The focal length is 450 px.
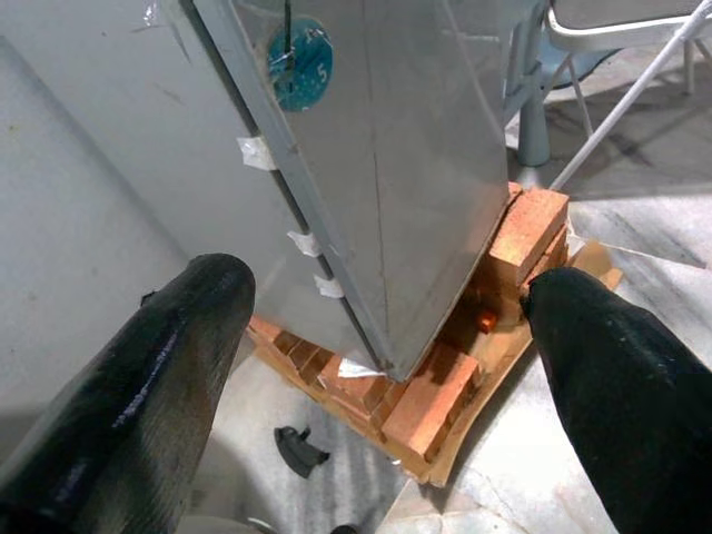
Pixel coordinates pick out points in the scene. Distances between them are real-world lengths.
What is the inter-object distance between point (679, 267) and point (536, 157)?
0.434 m

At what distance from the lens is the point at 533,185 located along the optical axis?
3.835 ft

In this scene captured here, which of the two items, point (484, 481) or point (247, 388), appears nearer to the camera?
point (484, 481)

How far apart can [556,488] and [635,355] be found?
0.805 meters

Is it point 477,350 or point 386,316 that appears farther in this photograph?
point 477,350

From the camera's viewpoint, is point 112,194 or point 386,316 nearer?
point 386,316

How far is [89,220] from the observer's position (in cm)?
75.9

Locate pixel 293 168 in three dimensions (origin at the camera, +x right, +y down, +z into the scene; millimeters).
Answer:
(-57, -83, 404)

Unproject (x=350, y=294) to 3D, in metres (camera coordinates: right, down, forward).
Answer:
(-0.006, 0.039, 0.534)

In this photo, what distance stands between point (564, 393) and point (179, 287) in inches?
3.03

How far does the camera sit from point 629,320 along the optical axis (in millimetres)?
73

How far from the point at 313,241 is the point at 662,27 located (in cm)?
79.5

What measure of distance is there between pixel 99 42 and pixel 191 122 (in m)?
0.110

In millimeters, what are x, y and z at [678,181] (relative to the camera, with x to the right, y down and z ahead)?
(751, -186, 1048)

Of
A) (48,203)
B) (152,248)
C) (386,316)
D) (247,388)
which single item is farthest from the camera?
(247,388)

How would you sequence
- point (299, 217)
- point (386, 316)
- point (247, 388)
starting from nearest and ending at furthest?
point (299, 217), point (386, 316), point (247, 388)

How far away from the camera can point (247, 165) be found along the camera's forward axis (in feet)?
1.385

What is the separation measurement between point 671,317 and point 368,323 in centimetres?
64.5

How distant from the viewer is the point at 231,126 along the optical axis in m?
0.384

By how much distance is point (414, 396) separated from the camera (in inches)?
32.38

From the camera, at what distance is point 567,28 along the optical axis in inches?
34.27

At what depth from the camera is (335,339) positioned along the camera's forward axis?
701 millimetres

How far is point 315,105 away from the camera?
0.399 metres
